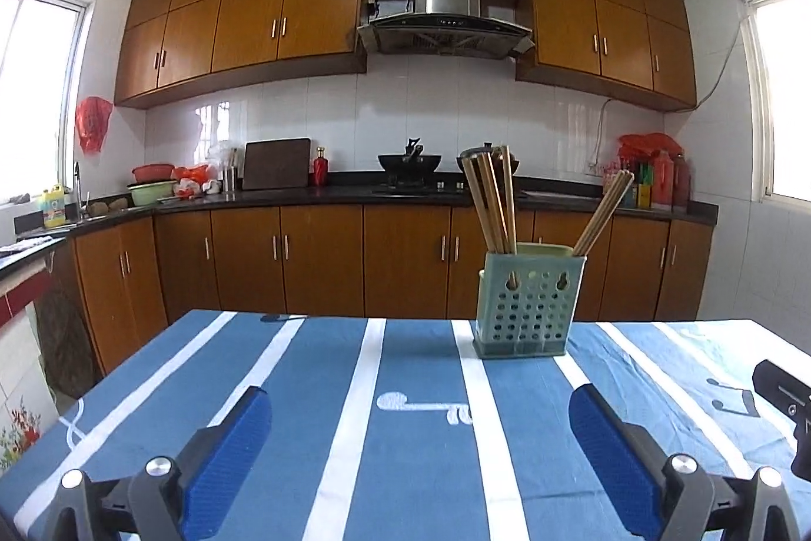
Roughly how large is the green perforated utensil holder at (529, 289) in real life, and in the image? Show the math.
Physical span ≈ 15.3 cm
Edges: (524, 356), (534, 244)
Span in the image = √((534 - 524)² + (356 - 244)²) = 112 px
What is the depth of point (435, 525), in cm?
21.8
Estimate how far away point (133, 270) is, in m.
1.326
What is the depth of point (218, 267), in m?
1.546
